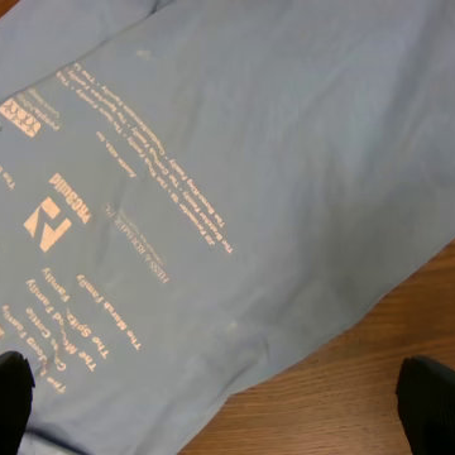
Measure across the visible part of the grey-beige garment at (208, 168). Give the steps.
Physical span ≈ 30.9 cm
Endpoints: (134, 25), (305, 355)
Span in the image = √((305 − 134)² + (355 − 25)²) = 372 px
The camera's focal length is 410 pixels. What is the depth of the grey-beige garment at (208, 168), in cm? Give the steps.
Distance = focal length × physical span / span in the image = 410 × 30.9 / 372 = 34.1 cm
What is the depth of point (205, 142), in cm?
33.7
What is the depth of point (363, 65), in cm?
30.0
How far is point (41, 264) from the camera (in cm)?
38.9
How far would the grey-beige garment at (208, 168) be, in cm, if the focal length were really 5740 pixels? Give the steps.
Distance = focal length × physical span / span in the image = 5740 × 30.9 / 372 = 476.8 cm
